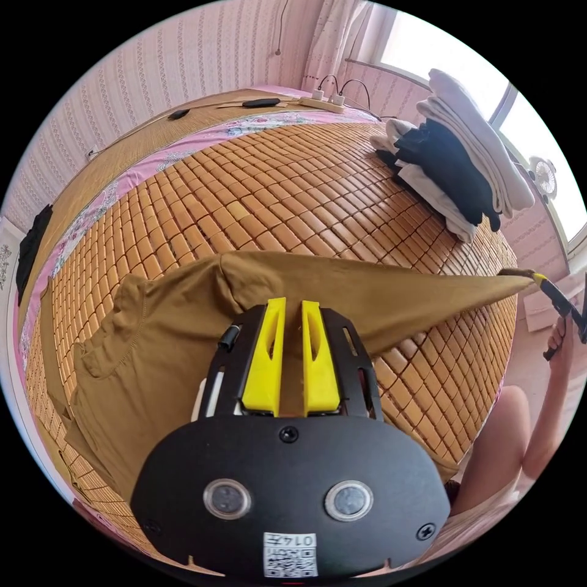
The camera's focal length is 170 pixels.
Which of these is closer to the viewer: the spot at pixel (178, 204) or the spot at pixel (147, 273)?
the spot at pixel (147, 273)
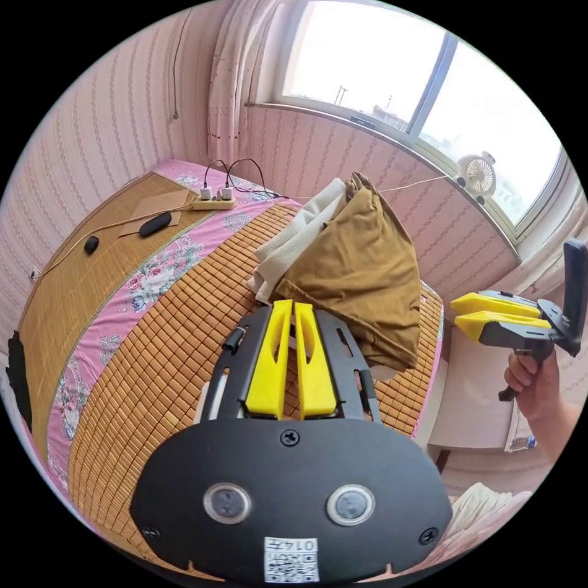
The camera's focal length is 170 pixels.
Which of these is closer to the viewer: the spot at pixel (237, 206) or the spot at pixel (218, 268)?
the spot at pixel (218, 268)
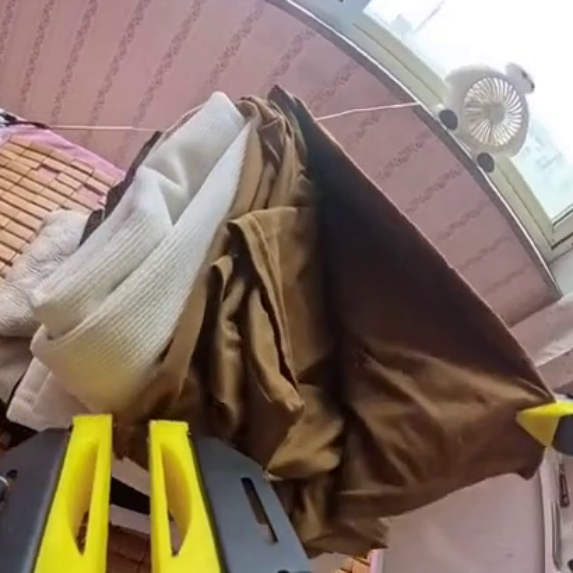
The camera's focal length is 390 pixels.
Which of these is closer to the viewer: the spot at pixel (383, 178) or the spot at pixel (48, 183)?
the spot at pixel (48, 183)
